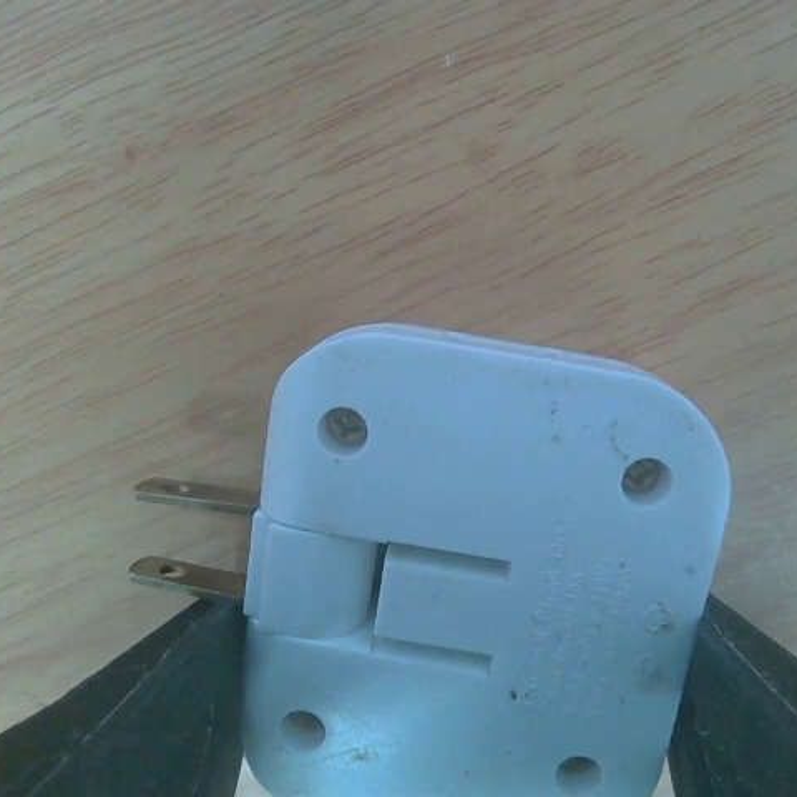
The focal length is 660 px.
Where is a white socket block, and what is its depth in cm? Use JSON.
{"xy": [488, 522], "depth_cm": 7.7}
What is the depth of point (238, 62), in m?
0.085
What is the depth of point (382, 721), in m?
0.082
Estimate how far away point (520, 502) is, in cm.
7.7
